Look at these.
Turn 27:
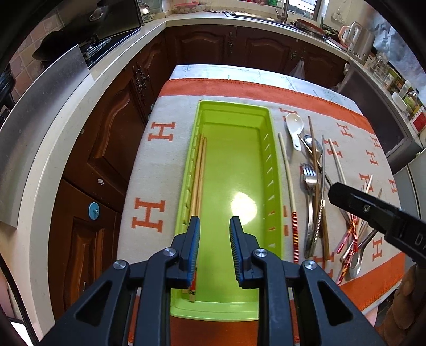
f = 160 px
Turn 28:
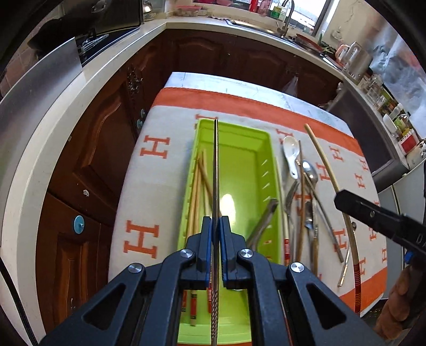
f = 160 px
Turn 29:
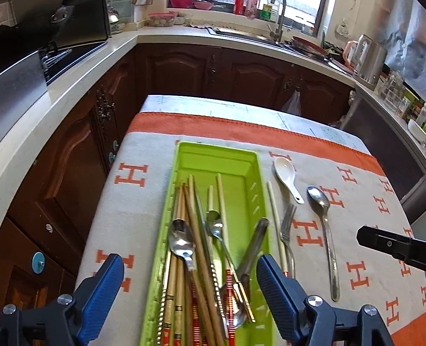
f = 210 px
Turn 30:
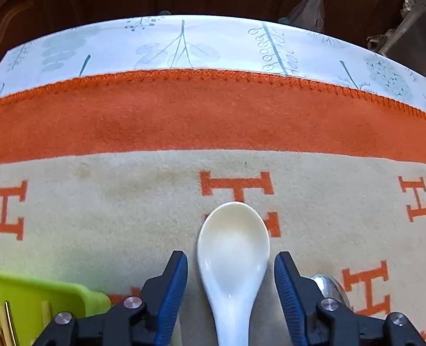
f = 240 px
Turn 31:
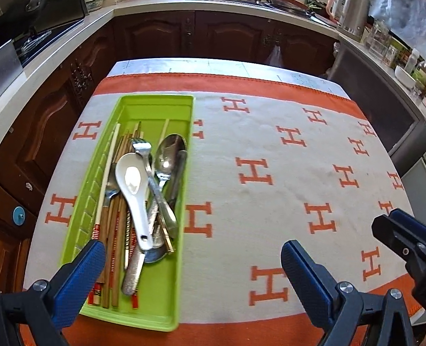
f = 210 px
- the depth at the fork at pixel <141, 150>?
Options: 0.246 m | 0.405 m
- 0.246 m
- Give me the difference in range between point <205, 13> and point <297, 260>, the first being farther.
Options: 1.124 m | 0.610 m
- 0.610 m
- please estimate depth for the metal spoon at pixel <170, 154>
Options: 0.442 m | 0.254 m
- 0.254 m
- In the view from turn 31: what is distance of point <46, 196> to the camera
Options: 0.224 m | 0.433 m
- 0.224 m
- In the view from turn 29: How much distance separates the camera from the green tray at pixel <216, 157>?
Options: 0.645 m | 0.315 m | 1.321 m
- 0.315 m
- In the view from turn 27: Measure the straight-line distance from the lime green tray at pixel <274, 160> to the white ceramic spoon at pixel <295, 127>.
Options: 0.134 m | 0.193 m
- 0.134 m
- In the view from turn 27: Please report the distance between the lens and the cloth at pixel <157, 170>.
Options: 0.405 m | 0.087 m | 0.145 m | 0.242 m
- 0.242 m
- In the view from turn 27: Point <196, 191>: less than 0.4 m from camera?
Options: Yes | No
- Yes
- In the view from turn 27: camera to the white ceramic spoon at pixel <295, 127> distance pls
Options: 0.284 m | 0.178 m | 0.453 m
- 0.284 m
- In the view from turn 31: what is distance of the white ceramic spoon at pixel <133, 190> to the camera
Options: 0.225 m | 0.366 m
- 0.225 m
